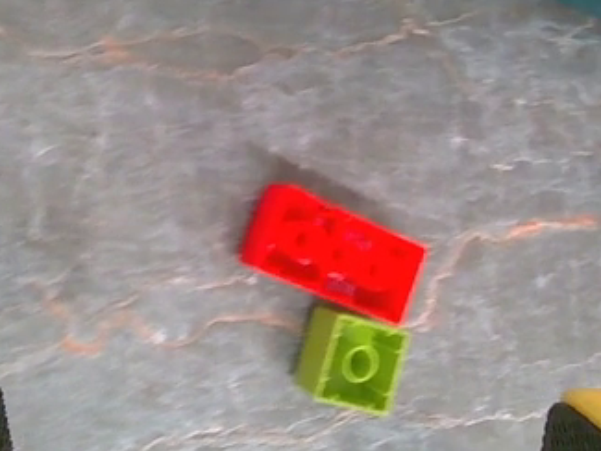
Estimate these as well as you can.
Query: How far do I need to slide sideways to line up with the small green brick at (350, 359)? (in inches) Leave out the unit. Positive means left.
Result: -1.1
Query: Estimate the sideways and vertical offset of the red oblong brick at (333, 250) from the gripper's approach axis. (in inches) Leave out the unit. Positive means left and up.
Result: -0.8, -2.9
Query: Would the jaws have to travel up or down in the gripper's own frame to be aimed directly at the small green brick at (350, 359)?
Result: down
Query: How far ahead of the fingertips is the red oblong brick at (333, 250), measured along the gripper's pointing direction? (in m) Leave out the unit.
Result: 0.152
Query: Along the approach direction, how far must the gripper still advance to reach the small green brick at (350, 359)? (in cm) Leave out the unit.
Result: 14.3
